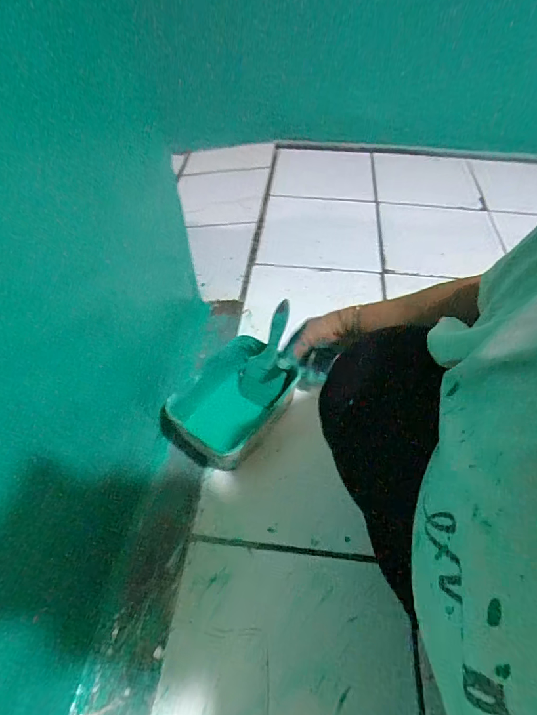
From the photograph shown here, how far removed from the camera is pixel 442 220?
1.16 metres

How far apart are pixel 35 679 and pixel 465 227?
4.408 ft

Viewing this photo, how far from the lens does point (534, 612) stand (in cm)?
16.7

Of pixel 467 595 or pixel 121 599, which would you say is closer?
pixel 467 595

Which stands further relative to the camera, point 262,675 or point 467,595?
point 262,675

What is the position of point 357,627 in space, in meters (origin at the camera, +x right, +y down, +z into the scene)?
(0.113, 0.344, 0.495)

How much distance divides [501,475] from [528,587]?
1.90 inches

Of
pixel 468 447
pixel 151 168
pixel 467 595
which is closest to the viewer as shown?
pixel 467 595

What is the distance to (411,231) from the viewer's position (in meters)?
1.15

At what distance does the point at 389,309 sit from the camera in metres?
0.53

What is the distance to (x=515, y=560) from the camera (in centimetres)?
17.7

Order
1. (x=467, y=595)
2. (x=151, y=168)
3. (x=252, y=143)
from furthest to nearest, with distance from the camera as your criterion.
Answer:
1. (x=252, y=143)
2. (x=151, y=168)
3. (x=467, y=595)

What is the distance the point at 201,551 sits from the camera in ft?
1.80

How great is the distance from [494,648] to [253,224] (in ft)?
3.59

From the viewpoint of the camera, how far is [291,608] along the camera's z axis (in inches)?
20.01

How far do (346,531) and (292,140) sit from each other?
4.381 feet

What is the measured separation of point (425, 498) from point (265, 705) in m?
0.40

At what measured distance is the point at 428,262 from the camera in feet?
3.93

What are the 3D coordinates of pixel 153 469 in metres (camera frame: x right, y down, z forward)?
(-0.178, 0.175, 0.603)

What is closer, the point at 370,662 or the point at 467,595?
the point at 467,595

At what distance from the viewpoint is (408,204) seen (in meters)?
1.16

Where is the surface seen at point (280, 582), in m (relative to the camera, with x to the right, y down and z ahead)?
(0.016, 0.303, 0.524)

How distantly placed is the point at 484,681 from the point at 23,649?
0.50m
